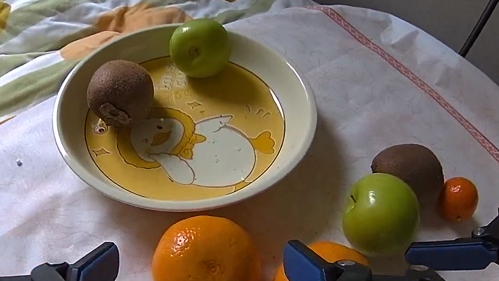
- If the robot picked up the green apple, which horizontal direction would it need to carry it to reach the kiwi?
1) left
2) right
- 1) left
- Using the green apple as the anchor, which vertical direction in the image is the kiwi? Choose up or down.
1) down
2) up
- 1) down
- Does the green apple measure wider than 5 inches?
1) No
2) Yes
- 1) No
